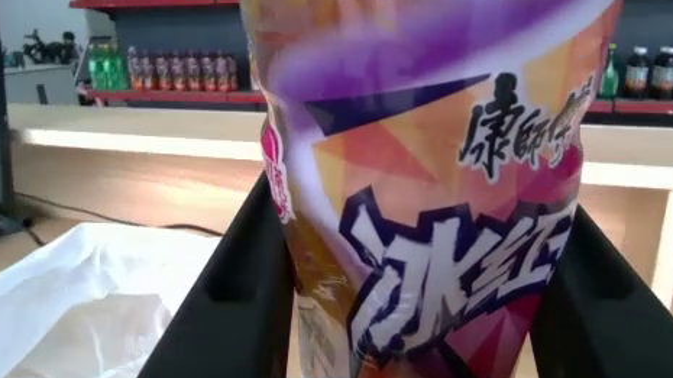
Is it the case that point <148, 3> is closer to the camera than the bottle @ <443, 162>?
nope
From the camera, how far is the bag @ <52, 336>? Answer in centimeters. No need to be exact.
around 46 cm
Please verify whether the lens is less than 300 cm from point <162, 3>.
yep
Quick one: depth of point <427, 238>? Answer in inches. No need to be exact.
around 3 in
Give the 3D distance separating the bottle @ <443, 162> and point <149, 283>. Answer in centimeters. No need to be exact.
around 47 cm
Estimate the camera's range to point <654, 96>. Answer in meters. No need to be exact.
around 1.49 m
